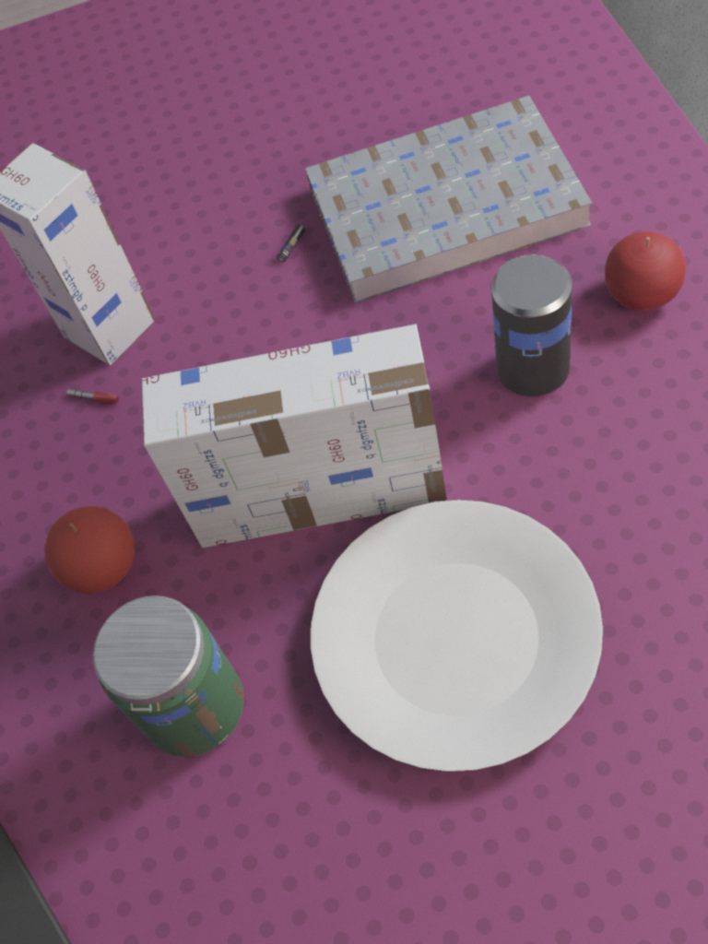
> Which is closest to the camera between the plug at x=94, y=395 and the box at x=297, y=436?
The box.
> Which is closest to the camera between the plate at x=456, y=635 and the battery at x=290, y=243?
The plate.
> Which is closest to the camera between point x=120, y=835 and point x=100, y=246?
Point x=120, y=835.
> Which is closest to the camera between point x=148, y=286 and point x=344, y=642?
Point x=344, y=642.
